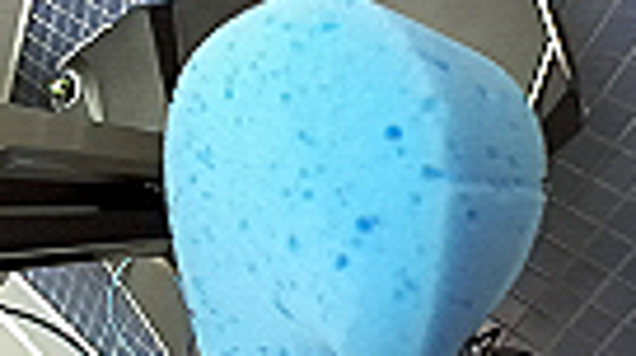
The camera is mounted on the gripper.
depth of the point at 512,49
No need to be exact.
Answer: Somewhere near 14in.
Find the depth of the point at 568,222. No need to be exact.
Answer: It's about 25in away.
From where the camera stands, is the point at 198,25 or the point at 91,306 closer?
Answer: the point at 198,25
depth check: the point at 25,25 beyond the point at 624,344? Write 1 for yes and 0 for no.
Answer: 1
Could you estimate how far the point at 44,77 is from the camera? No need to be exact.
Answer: It's about 41in away.
